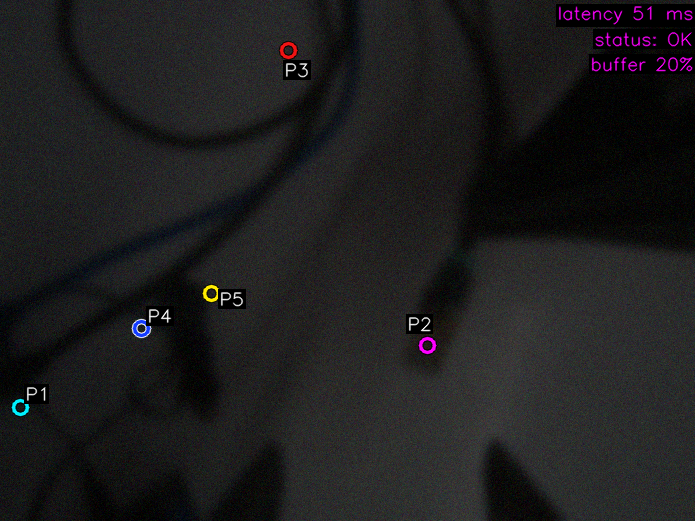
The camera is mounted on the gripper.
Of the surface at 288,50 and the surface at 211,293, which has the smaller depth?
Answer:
surface at 211,293
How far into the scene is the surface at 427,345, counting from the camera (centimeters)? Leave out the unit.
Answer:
10.3
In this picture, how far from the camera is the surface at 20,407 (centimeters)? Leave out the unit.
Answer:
18.6
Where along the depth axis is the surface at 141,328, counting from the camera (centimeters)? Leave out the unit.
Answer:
19.7
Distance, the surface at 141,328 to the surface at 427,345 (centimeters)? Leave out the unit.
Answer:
16.7
